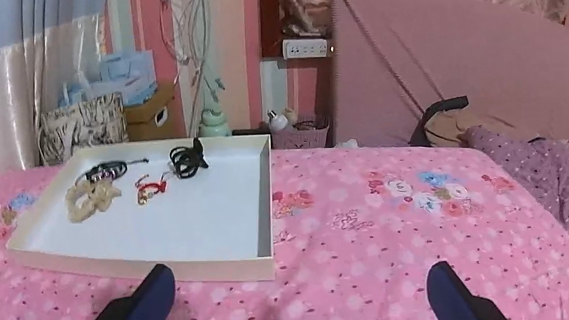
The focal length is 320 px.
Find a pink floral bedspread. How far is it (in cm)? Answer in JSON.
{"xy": [363, 221], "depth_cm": 35.3}
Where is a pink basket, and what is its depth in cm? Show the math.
Pixel: (291, 139)
Opposite edges: (271, 133), (327, 131)
Apparent span = √((327 − 271)² + (133 − 131)²) = 56 px
Real span ≈ 18.5 cm
Depth = focal length × real span ÷ apparent span = 320 × 18.5 ÷ 56 = 105.7 cm
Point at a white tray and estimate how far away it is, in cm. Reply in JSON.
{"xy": [210, 226], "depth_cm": 35.5}
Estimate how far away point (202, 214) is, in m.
0.371
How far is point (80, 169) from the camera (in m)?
0.440
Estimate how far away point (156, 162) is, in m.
0.468
